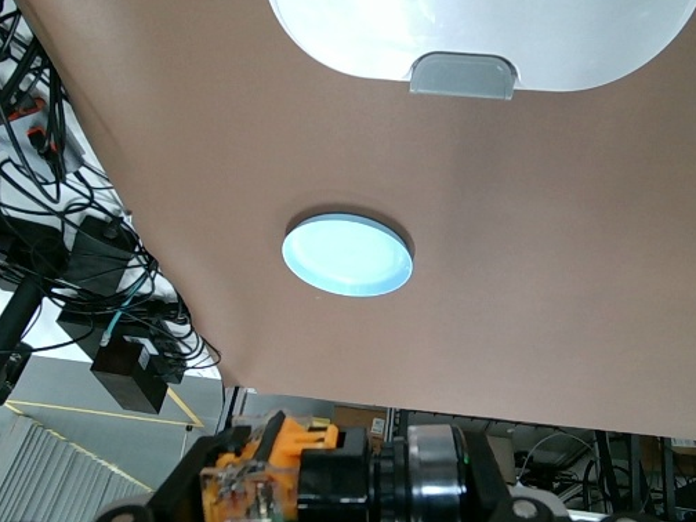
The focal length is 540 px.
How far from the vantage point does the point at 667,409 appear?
104.5 cm

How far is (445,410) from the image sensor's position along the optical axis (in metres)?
1.23

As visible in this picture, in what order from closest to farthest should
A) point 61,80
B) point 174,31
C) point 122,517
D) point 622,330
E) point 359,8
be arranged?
point 122,517 < point 359,8 < point 174,31 < point 61,80 < point 622,330

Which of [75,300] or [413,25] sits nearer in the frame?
[413,25]

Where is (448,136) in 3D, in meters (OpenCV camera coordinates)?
(0.107, -0.133, 0.564)

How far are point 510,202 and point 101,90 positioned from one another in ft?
1.56

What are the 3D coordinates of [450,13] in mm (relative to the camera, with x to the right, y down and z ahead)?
(57, -138, 292)

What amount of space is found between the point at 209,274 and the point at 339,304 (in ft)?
0.71

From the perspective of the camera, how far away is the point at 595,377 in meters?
0.98

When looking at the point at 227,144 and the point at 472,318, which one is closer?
the point at 227,144

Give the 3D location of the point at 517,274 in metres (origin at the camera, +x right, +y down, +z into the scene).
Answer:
(0.241, 0.019, 0.748)

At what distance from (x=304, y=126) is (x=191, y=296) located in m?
0.48

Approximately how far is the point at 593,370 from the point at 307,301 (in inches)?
21.10

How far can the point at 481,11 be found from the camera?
0.947 feet

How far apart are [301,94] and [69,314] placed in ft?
2.37

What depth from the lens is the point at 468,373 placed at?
1047mm

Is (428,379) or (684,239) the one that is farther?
(428,379)

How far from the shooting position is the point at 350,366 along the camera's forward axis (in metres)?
1.10

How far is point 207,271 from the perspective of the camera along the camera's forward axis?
874 mm

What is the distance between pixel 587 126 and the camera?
1.715ft

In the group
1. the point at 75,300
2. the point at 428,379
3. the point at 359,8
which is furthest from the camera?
the point at 428,379

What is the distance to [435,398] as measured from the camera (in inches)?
46.35
